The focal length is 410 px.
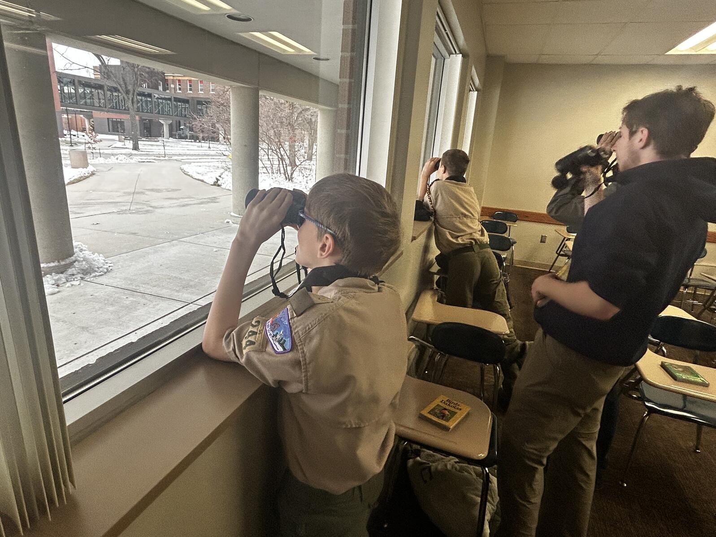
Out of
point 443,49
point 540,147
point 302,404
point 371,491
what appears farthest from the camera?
point 540,147

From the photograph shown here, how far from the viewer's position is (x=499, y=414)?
234 centimetres

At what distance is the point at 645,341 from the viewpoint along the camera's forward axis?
131cm

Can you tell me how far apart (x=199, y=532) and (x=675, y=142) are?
1542 mm

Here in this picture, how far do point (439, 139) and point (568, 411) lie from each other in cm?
278

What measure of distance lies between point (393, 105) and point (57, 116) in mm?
1328

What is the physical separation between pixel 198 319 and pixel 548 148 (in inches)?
220

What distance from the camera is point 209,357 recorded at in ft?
3.22

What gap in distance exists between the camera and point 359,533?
1046mm

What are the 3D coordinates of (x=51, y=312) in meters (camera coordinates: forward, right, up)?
(0.67, -0.50, -0.07)

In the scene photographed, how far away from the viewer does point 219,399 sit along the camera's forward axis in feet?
2.75

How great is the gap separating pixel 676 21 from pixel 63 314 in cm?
457

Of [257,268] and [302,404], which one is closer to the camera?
[302,404]

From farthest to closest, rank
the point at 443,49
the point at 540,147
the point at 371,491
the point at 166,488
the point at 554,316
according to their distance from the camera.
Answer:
the point at 540,147, the point at 443,49, the point at 554,316, the point at 371,491, the point at 166,488

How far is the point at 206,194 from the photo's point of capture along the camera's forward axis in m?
1.02

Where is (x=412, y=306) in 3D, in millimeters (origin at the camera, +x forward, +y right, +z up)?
(2770, 366, -254)

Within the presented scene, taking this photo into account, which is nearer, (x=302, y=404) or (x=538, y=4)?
(x=302, y=404)

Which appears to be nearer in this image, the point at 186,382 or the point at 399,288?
the point at 186,382

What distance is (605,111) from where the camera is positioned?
5207mm

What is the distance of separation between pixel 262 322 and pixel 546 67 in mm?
5781

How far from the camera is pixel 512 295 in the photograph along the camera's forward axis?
4.62 m

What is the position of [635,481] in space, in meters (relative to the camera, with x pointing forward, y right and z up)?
(1.95, 1.31, -1.01)

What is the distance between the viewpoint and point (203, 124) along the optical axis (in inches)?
37.3
